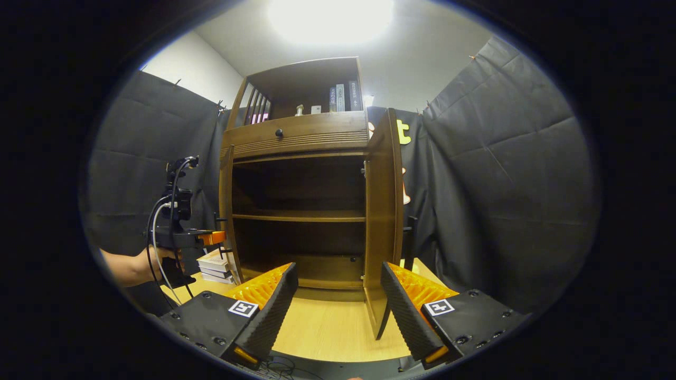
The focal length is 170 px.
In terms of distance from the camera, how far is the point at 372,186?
410 millimetres

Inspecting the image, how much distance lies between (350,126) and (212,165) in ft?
3.73

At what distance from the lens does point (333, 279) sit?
0.60 m

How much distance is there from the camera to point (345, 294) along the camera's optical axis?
0.57 meters

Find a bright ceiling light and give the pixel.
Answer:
(330,12)

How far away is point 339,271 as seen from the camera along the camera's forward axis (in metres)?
0.68

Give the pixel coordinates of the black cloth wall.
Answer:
(507, 174)

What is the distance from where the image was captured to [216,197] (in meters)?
1.04

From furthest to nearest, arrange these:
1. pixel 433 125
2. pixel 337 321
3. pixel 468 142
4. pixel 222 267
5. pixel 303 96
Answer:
pixel 433 125 → pixel 303 96 → pixel 468 142 → pixel 222 267 → pixel 337 321

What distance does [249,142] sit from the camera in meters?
0.51

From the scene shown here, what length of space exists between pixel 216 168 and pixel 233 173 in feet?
2.26

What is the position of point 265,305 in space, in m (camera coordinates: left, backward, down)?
(0.043, -0.071, 0.073)

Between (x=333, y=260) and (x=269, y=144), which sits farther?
(x=333, y=260)

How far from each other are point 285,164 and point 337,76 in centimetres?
58.8

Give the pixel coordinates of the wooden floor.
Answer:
[328, 330]

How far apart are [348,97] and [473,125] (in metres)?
0.68

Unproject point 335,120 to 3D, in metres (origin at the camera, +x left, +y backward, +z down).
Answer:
(0.014, -0.497, -0.268)

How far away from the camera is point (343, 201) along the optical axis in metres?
0.84

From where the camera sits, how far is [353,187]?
2.758 ft
